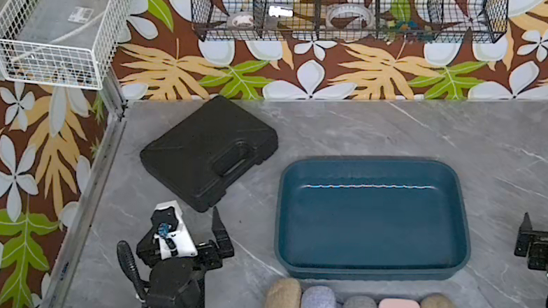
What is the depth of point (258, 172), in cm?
110.9
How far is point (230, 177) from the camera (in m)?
1.053
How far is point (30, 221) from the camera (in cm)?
91.7
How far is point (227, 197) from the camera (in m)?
1.064
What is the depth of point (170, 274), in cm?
68.5
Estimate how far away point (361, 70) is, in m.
1.200
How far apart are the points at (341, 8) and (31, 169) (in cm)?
64.8
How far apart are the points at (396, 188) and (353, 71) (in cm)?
31.5
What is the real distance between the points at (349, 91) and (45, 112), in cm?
65.4
